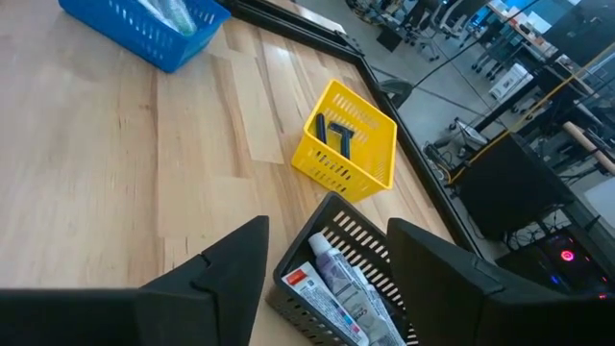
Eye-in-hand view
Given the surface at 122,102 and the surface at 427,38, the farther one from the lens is the surface at 427,38.
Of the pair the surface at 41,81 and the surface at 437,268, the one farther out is the surface at 41,81.
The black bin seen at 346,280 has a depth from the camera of 26.8 cm.
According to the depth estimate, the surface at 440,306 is 7.3 cm from the camera.
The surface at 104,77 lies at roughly 29.6 cm from the camera.
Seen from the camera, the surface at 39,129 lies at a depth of 23.4 cm.
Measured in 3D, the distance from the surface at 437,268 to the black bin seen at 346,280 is 20.7 cm.
